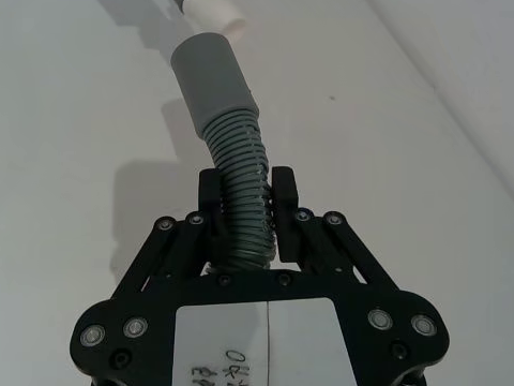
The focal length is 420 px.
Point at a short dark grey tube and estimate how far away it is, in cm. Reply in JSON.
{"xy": [205, 65], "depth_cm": 17.5}
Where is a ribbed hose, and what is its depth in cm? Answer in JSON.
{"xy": [231, 135], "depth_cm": 16.8}
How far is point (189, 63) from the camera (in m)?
0.177
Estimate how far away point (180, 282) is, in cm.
12.0
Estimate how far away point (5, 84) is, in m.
0.284
